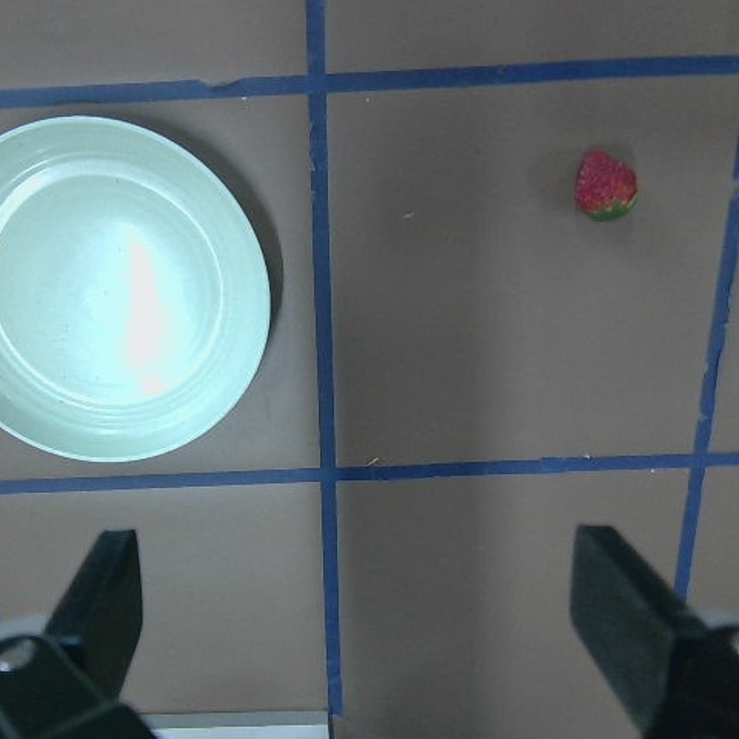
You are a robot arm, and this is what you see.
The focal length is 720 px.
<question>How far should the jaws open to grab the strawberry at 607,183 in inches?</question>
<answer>1.3 inches</answer>
